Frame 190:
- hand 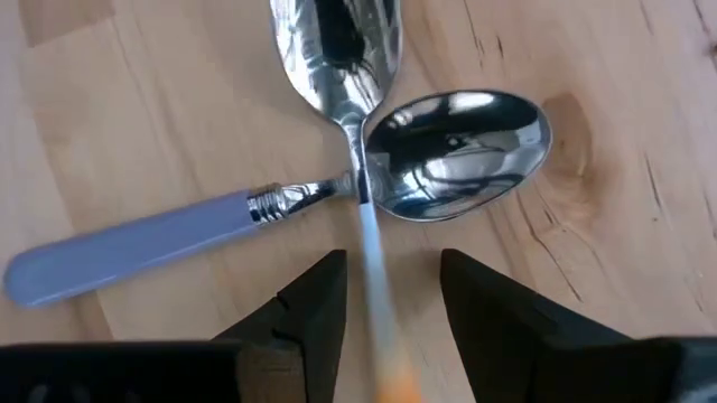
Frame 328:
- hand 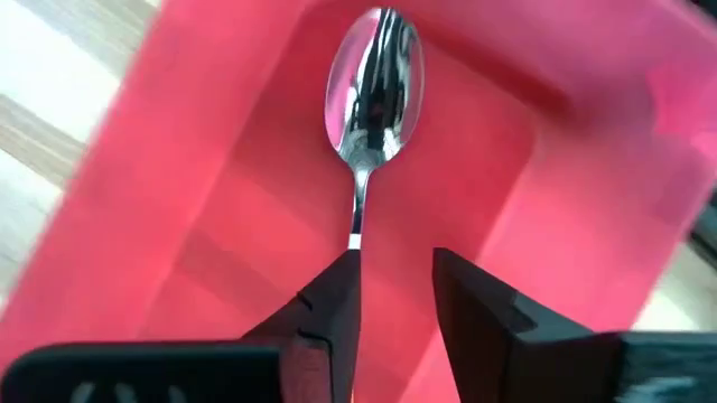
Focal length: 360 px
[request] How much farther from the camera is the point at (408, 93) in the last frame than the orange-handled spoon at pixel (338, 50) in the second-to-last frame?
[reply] 33 mm
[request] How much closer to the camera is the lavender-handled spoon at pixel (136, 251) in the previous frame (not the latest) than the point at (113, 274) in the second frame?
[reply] 30 mm
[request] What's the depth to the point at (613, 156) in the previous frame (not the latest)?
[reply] 104 mm
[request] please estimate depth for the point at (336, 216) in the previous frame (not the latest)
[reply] 109 mm
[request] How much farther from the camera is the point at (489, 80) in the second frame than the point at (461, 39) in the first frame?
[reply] 43 mm
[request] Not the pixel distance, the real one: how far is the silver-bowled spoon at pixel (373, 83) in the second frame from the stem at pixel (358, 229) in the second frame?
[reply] 56 mm
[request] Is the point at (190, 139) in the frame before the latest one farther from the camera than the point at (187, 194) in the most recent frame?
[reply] no
